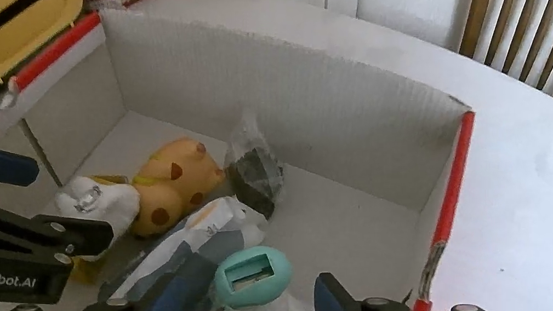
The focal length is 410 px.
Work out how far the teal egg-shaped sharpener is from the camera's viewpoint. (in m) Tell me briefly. From the viewpoint of this photo, the teal egg-shaped sharpener is 0.202 m away.
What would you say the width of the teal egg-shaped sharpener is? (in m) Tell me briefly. The width of the teal egg-shaped sharpener is 0.040 m.
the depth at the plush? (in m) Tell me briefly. The z-distance from the camera to the plush is 0.237 m.
